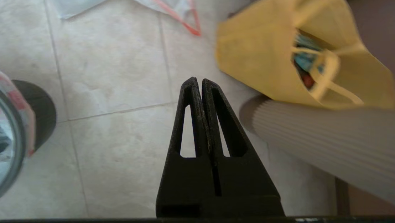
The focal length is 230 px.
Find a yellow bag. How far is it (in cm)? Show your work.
Position in the image: (267, 58)
Endpoints: (216, 45), (363, 44)
Size in pixels = √((363 − 216)² + (45 − 44)²) = 147 px
Real size ≈ 35.7 cm
Distance from the camera = focal length × real size ÷ size in pixels = 230 × 35.7 ÷ 147 = 55.9 cm
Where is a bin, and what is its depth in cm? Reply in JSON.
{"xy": [42, 108], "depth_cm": 54.5}
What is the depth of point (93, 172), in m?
0.670
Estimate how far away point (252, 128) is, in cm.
69.5
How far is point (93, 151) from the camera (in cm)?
66.6
